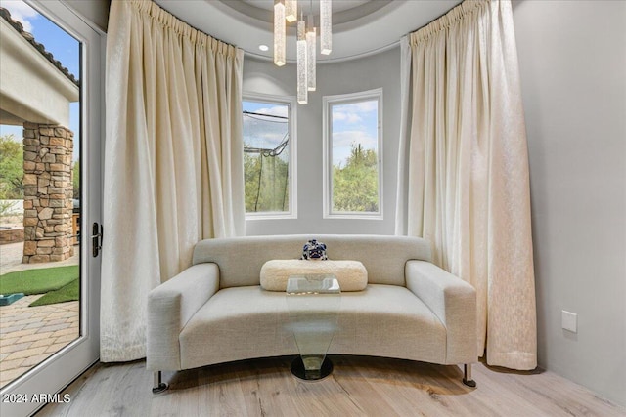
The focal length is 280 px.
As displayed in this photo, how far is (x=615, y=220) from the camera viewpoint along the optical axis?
4.83ft

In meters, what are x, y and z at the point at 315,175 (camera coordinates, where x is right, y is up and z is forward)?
(0.03, 0.38, 3.15)

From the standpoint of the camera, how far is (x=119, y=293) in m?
1.84

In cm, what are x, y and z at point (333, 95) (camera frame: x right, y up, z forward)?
(22, 126, 310)

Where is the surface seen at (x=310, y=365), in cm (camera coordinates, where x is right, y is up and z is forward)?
(-2, -98, 174)

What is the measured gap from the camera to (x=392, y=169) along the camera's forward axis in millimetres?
2891

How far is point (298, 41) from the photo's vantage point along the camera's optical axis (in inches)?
65.9

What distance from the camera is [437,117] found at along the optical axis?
2.35 meters

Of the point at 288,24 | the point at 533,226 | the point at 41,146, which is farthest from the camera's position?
the point at 288,24

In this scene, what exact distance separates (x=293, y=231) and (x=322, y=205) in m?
0.44

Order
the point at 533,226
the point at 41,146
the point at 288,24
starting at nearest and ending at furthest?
the point at 41,146, the point at 533,226, the point at 288,24

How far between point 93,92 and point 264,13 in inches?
60.2

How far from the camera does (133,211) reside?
6.26ft

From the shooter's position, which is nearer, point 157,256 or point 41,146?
point 41,146

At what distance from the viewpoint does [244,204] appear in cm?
274

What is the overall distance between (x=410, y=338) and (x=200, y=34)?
2.92 m

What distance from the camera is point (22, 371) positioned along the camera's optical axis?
4.64 ft

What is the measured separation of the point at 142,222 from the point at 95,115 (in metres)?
0.77

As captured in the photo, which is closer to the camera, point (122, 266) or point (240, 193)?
point (122, 266)

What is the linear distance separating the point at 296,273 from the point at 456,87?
6.27 ft

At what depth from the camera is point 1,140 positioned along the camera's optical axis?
1.30 m

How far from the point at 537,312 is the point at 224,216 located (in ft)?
8.12

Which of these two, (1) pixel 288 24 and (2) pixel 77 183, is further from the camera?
(1) pixel 288 24
